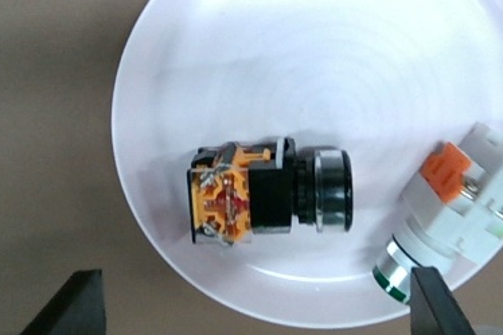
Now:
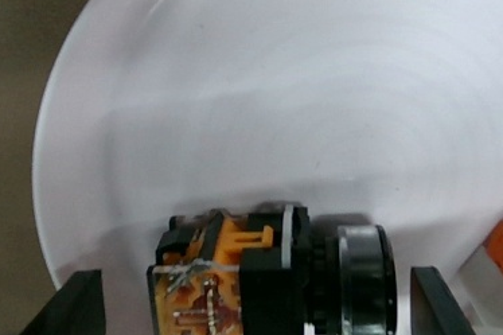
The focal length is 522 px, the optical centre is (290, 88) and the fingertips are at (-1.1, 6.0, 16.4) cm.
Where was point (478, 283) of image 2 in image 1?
[414, 194]
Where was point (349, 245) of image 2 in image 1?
[321, 162]
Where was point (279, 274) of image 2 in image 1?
[275, 172]
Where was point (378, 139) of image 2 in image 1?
[343, 92]
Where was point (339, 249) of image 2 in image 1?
[315, 164]
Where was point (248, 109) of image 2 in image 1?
[253, 70]
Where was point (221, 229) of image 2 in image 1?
[234, 152]
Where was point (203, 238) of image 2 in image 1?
[223, 157]
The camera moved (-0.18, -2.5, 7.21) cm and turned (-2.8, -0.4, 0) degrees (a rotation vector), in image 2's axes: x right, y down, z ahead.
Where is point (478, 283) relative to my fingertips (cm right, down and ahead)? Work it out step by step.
Same point in image 1: (414, 194)
Lens distortion: small
Corrected for the turn = (414, 194) rotated by (2.8, 0.4, 0) degrees = (417, 168)
Parallax in y = 168 - 283 = -115 px
Pixels from centre = 168 - 88 = 80 px
Depth = (focal length · move down - pixels from centre · move ahead) / parallax = (522 · (-2.5) - 80 · 7.21) / (-115) = (-1305 - 576.8) / (-115) = -1881.8 / (-115) = 16.4 cm
Right of the camera = (x - centre x) · depth / focal length = (478 - 290) · 16.4 / 522 = 5.9 cm
Down from the camera = (y - centre y) · depth / focal length = (283 - 88) · 16.4 / 522 = 6.1 cm
Offset = (right, down, depth) - fingertips = (5.9, 6.1, 16.4) - (-1.1, 6.0, 16.4) = (7.0, 0.1, 0.0) cm
Between the fingers? no
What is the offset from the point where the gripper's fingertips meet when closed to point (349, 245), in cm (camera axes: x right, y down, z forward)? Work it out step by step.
Same point in image 1: (321, 162)
Lens distortion: small
Corrected for the turn = (321, 162) rotated by (2.8, 0.4, 0) degrees = (324, 136)
Parallax in y = 136 - 245 = -109 px
Pixels from centre = 136 - 88 = 48 px
Depth = (focal length · move down - pixels from centre · move ahead) / parallax = (522 · (-2.5) - 48 · 7.21) / (-109) = (-1305 - 346.08) / (-109) = -1651.08 / (-109) = 15.1 cm
Right of the camera = (x - centre x) · depth / focal length = (349 - 290) · 15.1 / 522 = 1.7 cm
Down from the camera = (y - centre y) · depth / focal length = (245 - 88) · 15.1 / 522 = 4.5 cm
Offset = (right, down, depth) - fingertips = (1.7, 4.5, 15.1) - (-1.1, 6.0, 16.4) = (2.8, -1.5, -1.3) cm
Between the fingers? maybe
